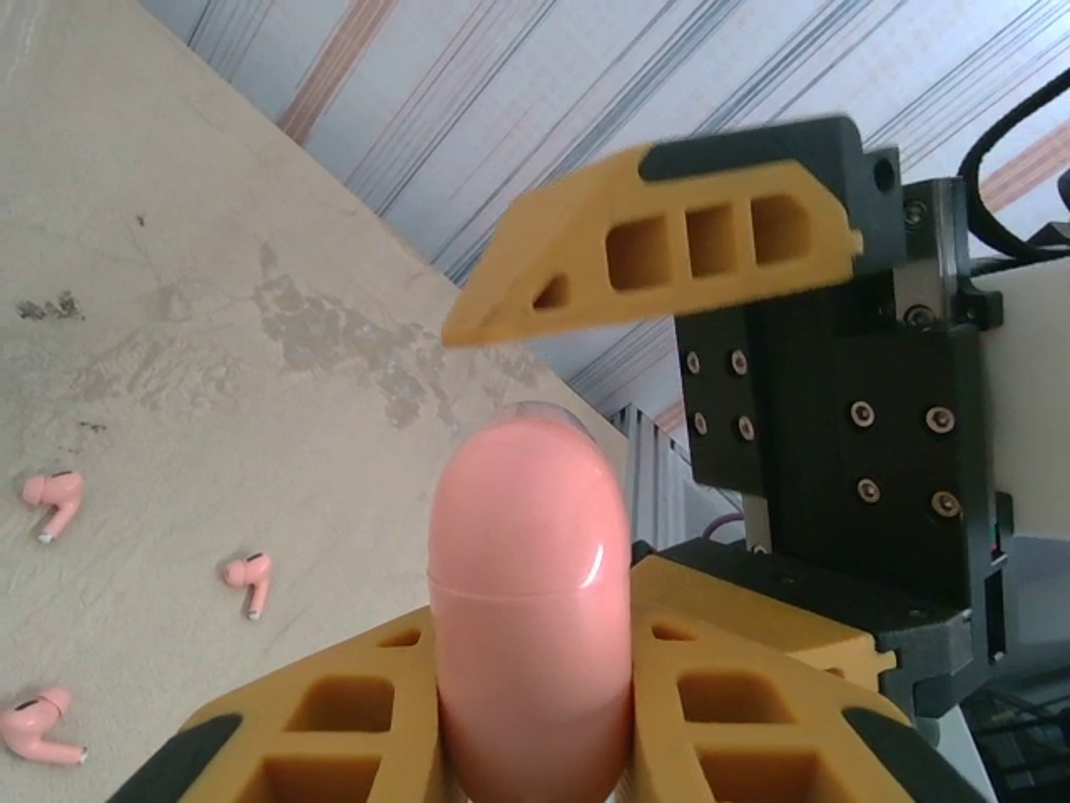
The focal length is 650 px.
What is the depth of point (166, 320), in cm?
39.0
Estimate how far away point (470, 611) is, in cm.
6.1
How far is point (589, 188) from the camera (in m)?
0.095
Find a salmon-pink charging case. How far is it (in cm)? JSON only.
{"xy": [529, 547], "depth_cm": 6.0}
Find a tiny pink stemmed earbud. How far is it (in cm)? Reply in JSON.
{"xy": [30, 731], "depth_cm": 24.1}
